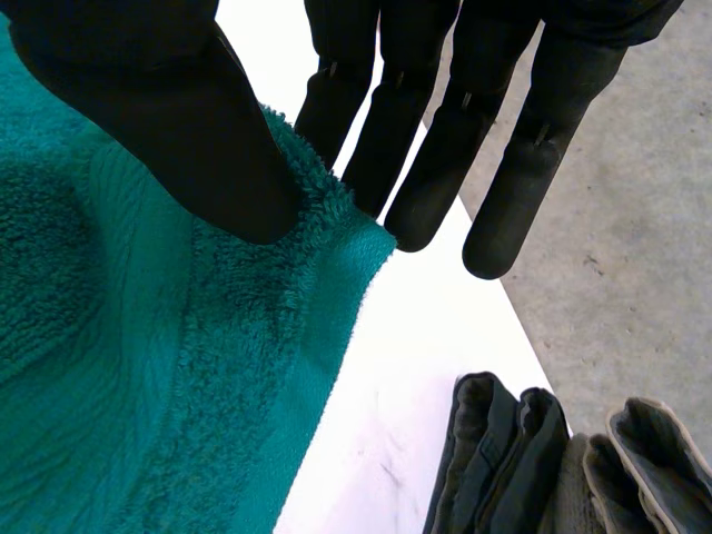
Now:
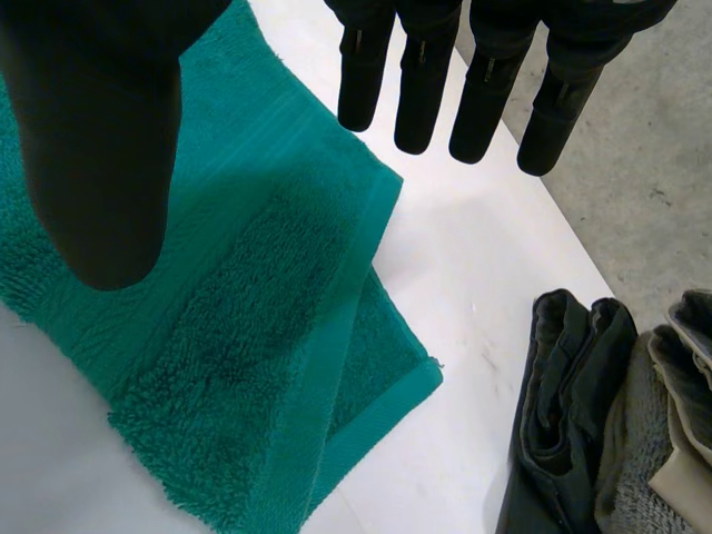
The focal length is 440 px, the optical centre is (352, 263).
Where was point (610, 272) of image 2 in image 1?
[537, 337]
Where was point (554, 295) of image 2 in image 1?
[479, 378]
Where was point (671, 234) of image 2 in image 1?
[600, 304]
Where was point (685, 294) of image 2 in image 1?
[629, 401]
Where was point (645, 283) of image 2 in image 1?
[571, 352]
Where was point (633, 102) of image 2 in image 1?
[575, 163]
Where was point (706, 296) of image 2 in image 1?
[653, 410]
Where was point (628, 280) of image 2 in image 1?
[554, 348]
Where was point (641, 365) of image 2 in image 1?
[573, 486]
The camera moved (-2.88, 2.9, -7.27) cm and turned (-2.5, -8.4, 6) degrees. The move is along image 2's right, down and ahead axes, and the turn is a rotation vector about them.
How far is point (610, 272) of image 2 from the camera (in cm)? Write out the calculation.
Match in image 1: (537, 337)
Lens distortion: small
Without the rotation = (537, 337) rotated by (2.5, 8.4, -6) degrees = (624, 298)
Shift in y = 298 - 272 = 26 px
Pixels from centre = 298 - 263 = 35 px
Depth = (focal length · move down - pixels from centre · move ahead) / shift = (440 · 2.9 - 35 · (-7.27)) / 26 = (1276 - (-254.45)) / 26 = 1530.45 / 26 = 58.9 cm
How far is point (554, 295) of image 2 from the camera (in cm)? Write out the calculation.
Match in image 1: (479, 378)
Lens distortion: small
Without the rotation = (479, 378) rotated by (2.5, 8.4, -6) degrees = (562, 346)
Shift in y = 346 - 295 = 51 px
Pixels from centre = 346 - 263 = 83 px
Depth = (focal length · move down - pixels from centre · move ahead) / shift = (440 · 2.9 - 83 · (-7.27)) / 51 = (1276 - (-603.41)) / 51 = 1879.41 / 51 = 36.9 cm
